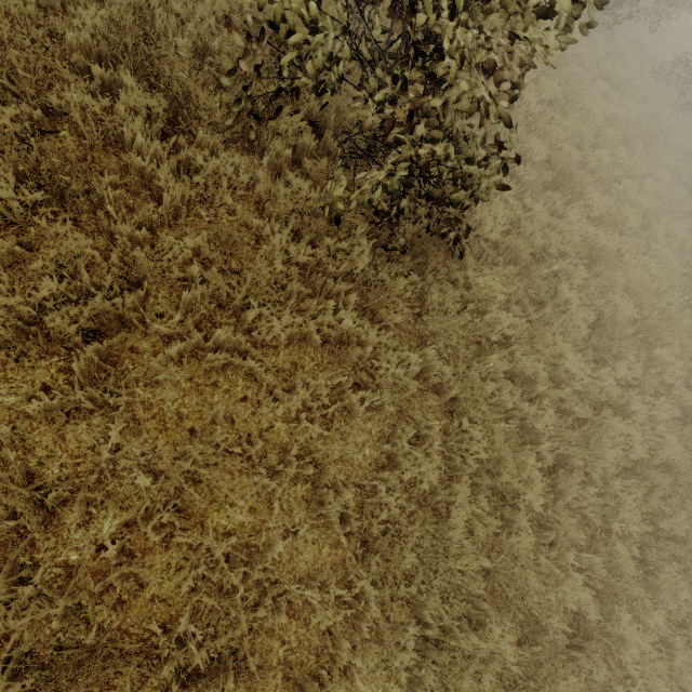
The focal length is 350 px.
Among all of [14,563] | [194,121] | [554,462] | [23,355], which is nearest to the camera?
[14,563]

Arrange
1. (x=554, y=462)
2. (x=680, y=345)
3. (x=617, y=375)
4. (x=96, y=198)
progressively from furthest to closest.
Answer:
1. (x=680, y=345)
2. (x=617, y=375)
3. (x=554, y=462)
4. (x=96, y=198)

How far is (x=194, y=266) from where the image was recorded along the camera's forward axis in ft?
10.8

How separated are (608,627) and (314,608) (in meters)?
3.63

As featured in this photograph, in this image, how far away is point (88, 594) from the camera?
2.37 m

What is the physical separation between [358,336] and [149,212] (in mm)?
2376

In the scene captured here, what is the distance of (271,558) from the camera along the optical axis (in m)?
3.03

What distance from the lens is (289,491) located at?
3271mm

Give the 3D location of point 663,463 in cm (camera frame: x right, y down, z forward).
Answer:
(548, 203, 598)

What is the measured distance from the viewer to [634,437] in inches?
212

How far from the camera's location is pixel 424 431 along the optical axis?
3.97m

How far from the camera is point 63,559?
2449 millimetres

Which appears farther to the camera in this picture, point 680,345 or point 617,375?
point 680,345

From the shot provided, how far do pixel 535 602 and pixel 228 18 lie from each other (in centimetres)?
843

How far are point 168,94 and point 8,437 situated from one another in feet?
11.7

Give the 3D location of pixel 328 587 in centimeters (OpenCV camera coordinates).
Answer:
(-15, 209, 299)

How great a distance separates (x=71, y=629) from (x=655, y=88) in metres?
21.5

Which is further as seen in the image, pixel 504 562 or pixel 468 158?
pixel 504 562

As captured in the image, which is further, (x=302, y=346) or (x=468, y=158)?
(x=302, y=346)

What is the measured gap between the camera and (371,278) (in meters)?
4.07

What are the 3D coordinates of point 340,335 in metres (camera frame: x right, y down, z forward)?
(-0.07, -0.12, 4.00)

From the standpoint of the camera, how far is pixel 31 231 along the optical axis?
2994 mm

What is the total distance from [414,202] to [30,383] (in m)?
3.85
